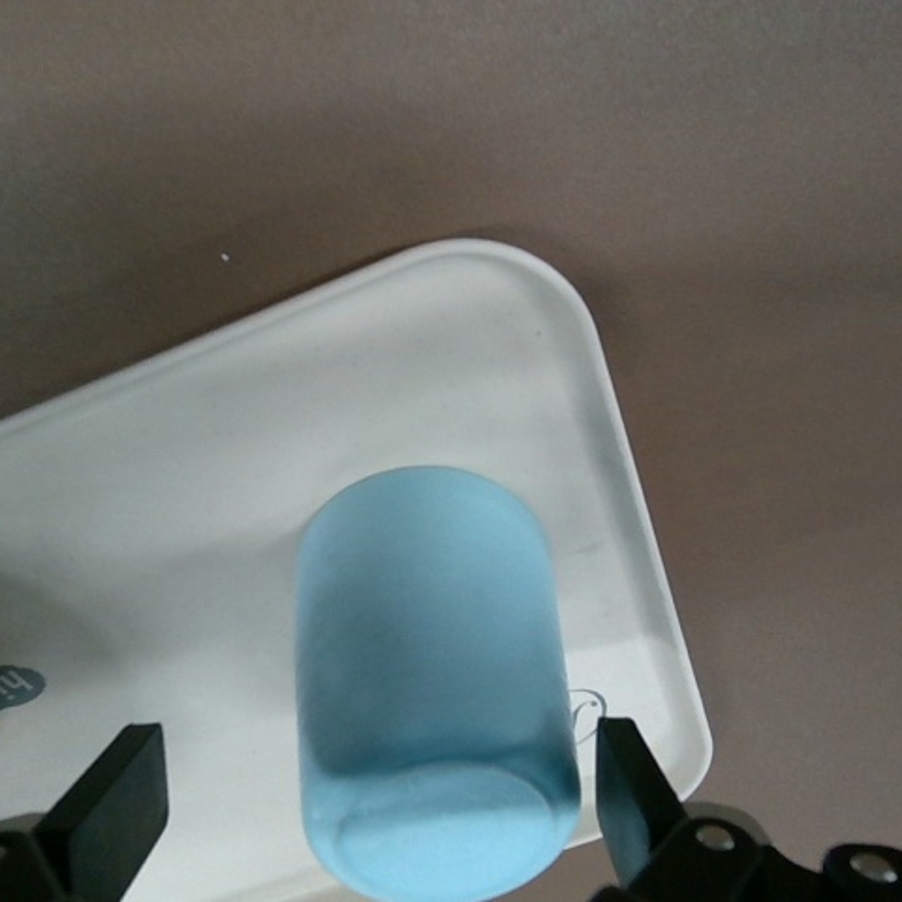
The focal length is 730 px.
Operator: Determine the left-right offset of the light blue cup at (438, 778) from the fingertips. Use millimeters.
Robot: right 12mm
